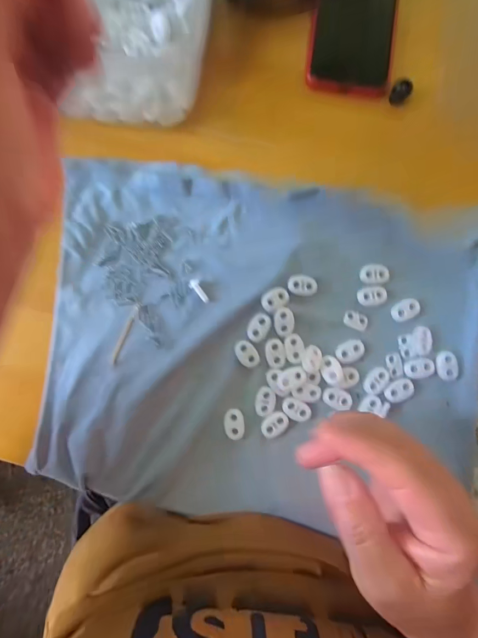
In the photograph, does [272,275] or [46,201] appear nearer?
[46,201]

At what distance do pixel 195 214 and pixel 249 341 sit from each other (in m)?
0.111

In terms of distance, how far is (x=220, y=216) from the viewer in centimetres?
27.0

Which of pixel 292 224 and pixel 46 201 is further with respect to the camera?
pixel 292 224

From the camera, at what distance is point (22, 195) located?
0.447 feet

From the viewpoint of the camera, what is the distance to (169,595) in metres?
0.223

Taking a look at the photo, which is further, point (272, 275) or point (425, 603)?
point (272, 275)

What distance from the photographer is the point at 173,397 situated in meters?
0.267

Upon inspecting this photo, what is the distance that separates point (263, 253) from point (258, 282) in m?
0.023

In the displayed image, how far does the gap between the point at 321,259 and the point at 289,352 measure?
0.077 metres

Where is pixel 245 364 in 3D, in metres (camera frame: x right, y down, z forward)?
(0.004, 0.034, 0.268)

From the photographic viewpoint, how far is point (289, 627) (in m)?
0.190

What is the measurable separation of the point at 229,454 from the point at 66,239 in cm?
21.0

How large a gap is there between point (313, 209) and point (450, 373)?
0.163 metres

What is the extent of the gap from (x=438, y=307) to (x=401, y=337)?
1.48 inches

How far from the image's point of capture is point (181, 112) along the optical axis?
26.1cm

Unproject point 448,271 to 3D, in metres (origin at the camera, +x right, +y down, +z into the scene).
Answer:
(0.163, -0.038, 0.274)

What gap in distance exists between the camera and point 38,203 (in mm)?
149

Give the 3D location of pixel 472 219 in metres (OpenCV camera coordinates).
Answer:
(0.177, -0.076, 0.265)

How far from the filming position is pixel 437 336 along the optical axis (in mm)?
276

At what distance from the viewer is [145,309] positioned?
0.267m
